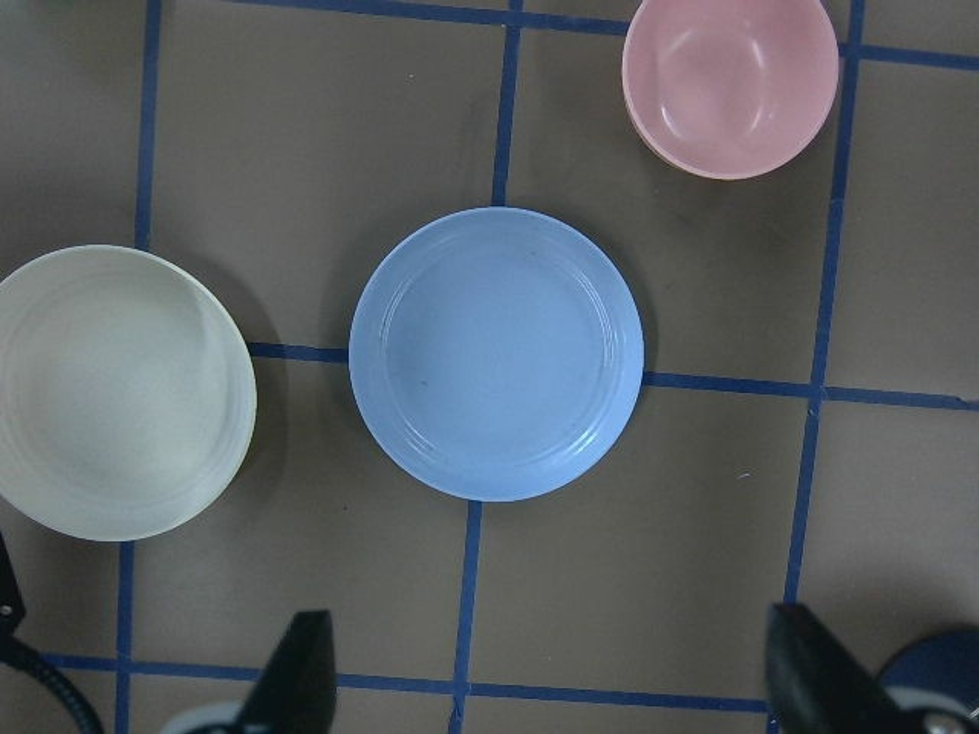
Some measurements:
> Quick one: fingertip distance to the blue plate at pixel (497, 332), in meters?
approx 0.353 m
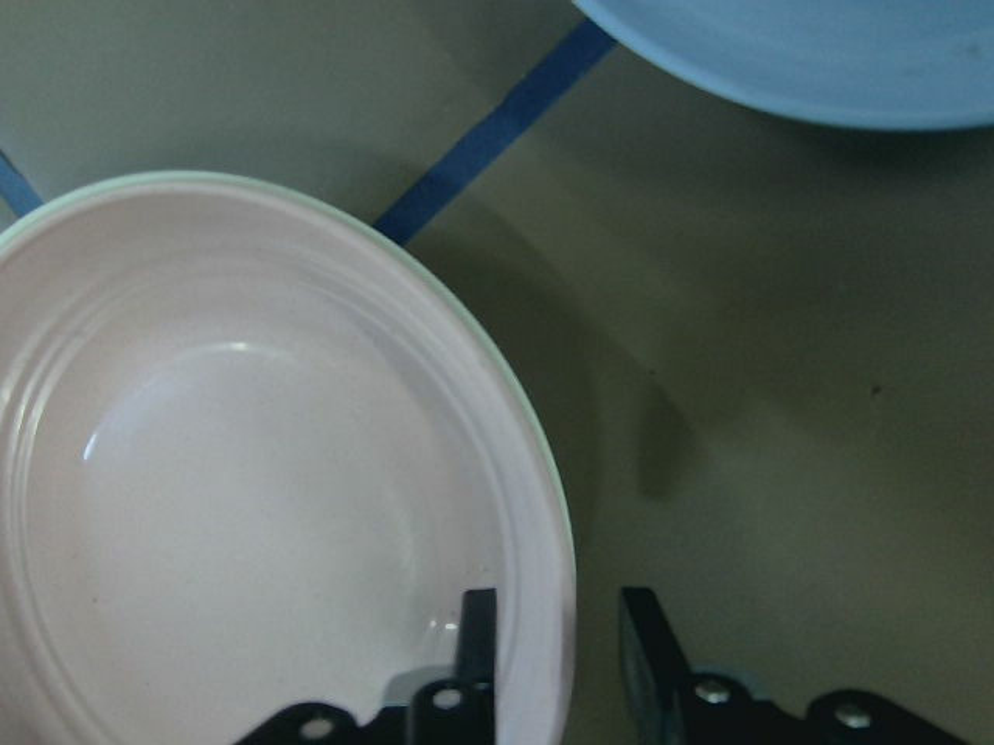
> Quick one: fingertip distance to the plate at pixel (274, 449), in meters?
approx 0.097 m
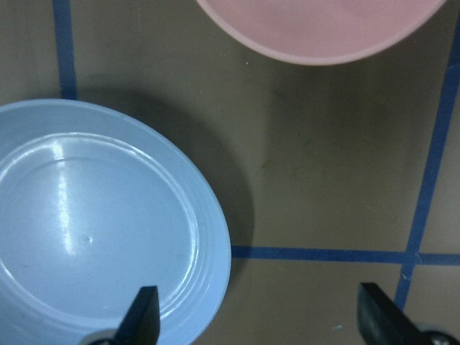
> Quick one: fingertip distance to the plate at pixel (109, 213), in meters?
approx 0.118 m
